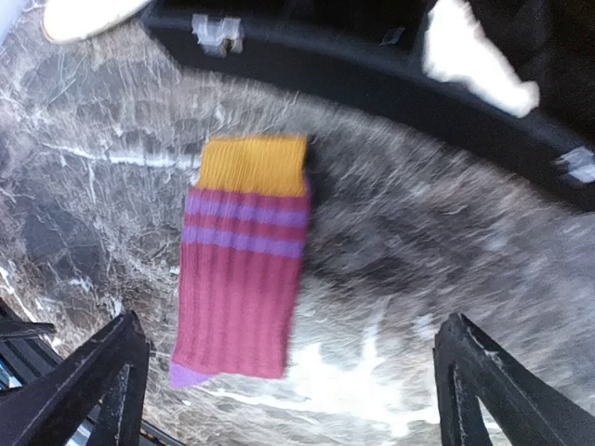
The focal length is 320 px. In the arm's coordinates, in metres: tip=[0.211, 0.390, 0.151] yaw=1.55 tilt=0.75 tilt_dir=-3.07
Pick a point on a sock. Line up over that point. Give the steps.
Sock: at (248, 202)
Going straight down, the gripper lands at: (310, 295)
Error right in the image ≈ -0.039 m
Error up in the image ≈ 0.060 m
Image right, in the arm's axes = (cos(yaw), sin(yaw)) = (cos(1.55), sin(1.55)) = (0.021, 1.000)
Image up, in the arm's axes = (-sin(yaw), cos(yaw)) = (-1.000, 0.021)
Move = error right × image right + error up × image up = -0.039 × (0.021, 1.000) + 0.060 × (-1.000, 0.021) = (-0.061, -0.038) m
Target = tip + move = (0.211, 0.390) + (-0.061, -0.038) = (0.150, 0.352) m
Distance to move = √((-0.061)² + (-0.038)²) = 0.072 m
Lined up before moving (within 0.02 m)? 0.072 ≥ 0.02, so no
